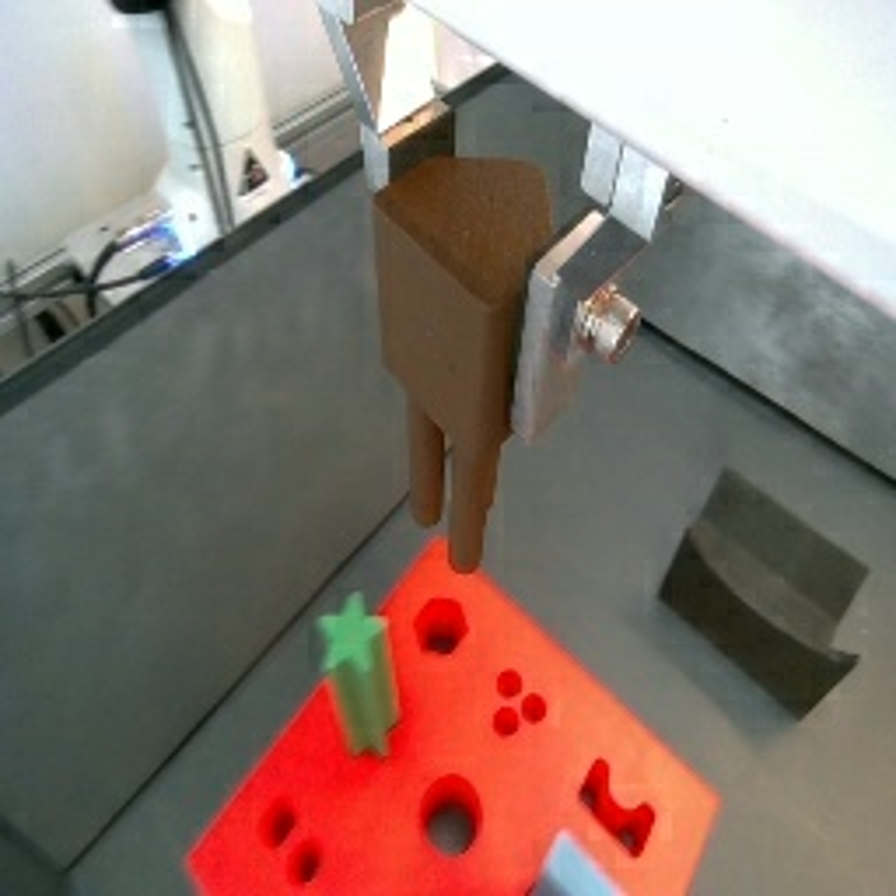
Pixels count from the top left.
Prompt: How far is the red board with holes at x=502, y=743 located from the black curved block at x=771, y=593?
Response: 0.260 m

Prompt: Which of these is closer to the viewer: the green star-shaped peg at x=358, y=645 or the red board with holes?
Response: the green star-shaped peg

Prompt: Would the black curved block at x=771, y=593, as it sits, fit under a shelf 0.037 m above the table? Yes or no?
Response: no

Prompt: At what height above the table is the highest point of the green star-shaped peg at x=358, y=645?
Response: 0.150 m

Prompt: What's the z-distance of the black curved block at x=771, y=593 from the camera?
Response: 0.451 m

